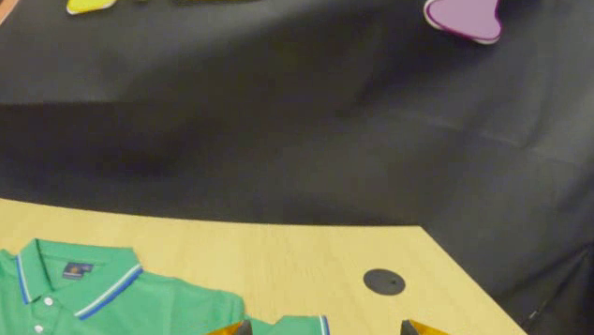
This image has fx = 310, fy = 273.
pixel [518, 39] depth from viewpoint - 34 centimeters
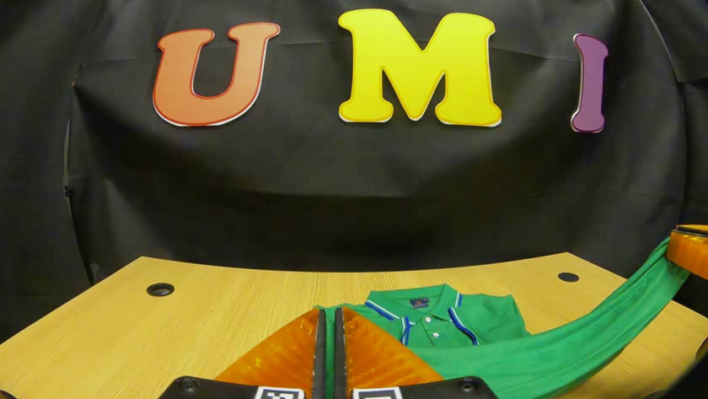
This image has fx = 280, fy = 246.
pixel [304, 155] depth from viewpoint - 54 centimeters
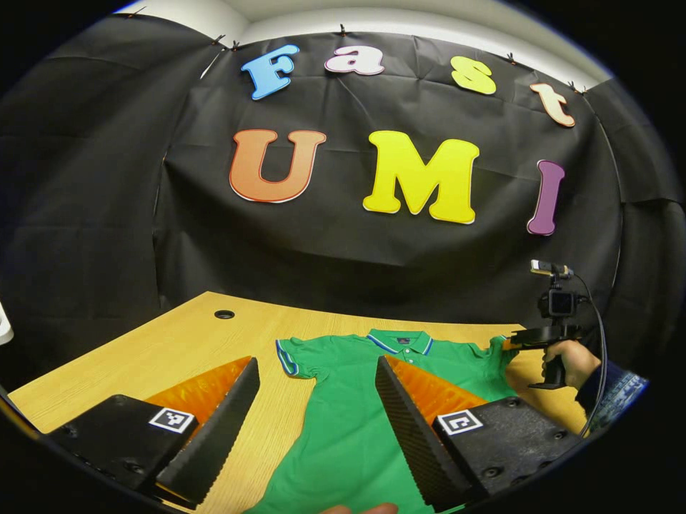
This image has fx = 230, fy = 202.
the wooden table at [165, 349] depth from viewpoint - 32 centimeters
